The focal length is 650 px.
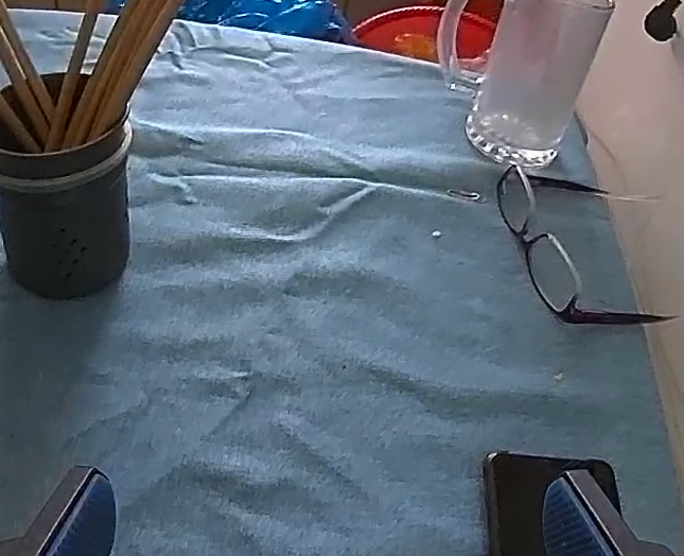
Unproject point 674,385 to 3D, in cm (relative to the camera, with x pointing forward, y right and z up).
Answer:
(55.6, 31.7, -10.0)

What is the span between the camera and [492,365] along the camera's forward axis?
14.37 inches

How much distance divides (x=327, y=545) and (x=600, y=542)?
0.676 feet

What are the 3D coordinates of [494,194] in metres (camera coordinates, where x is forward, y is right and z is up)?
(0.474, 0.114, 0.062)

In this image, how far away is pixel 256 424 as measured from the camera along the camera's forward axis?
0.313 meters

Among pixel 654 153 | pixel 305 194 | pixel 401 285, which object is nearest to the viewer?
pixel 401 285

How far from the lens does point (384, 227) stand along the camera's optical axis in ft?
1.401

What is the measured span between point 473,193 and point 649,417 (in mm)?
203

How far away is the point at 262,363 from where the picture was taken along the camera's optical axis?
0.339 metres

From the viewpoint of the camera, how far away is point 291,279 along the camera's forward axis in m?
0.382

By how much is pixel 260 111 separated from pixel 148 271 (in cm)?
18.9

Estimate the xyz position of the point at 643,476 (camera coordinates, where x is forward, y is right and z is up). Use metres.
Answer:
(0.326, 0.170, -0.110)

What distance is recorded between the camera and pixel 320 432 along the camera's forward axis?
31.7 cm

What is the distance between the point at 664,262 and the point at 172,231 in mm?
485

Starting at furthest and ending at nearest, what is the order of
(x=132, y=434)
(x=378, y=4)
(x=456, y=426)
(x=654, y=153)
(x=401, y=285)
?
(x=378, y=4), (x=654, y=153), (x=401, y=285), (x=456, y=426), (x=132, y=434)

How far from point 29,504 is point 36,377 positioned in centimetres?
7.2

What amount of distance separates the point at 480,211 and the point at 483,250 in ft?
0.130

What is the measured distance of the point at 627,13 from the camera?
0.731 m

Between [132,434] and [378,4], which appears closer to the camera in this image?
[132,434]

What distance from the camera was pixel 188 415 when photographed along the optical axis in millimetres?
309

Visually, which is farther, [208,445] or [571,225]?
[571,225]

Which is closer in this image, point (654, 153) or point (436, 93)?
point (436, 93)

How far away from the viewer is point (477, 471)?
12.40 inches
